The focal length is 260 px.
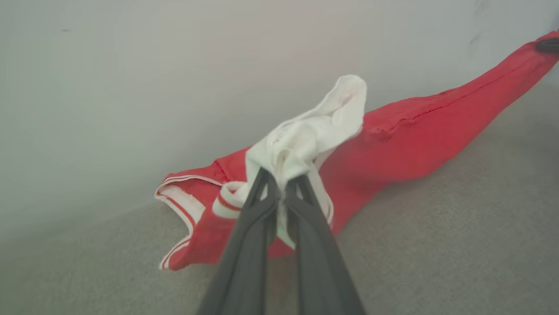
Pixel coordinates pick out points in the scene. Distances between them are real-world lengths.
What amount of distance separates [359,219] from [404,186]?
77 millimetres

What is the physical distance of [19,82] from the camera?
0.969ft

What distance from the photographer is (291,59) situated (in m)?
0.420

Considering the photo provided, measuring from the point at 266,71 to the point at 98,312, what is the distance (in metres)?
0.364

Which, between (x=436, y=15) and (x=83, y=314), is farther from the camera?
(x=436, y=15)

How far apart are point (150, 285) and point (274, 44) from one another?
35.1 cm

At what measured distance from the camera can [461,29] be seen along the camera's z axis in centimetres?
49.3

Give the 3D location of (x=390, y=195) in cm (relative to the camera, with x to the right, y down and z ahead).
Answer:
(12.7, 4.3, 28.6)

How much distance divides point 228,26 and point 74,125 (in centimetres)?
26.8

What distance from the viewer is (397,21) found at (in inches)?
17.19

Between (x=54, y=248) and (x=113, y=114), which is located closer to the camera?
(x=54, y=248)

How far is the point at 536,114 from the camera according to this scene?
15.55 inches

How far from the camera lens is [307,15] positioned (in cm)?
38.3

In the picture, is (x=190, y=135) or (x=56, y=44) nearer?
(x=56, y=44)

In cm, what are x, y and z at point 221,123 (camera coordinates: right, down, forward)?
(-10.2, -6.0, 45.1)

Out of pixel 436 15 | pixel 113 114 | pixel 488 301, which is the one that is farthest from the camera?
pixel 436 15

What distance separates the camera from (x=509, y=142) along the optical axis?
0.348 meters

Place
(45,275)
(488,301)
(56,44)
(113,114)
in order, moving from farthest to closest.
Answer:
(113,114)
(56,44)
(45,275)
(488,301)

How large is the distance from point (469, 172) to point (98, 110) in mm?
516

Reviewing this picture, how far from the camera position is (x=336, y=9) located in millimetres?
392

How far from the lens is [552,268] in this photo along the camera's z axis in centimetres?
20.4

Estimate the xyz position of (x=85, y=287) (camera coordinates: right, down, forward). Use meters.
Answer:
(-0.176, 0.118, 0.234)

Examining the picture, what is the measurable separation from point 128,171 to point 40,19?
250 millimetres
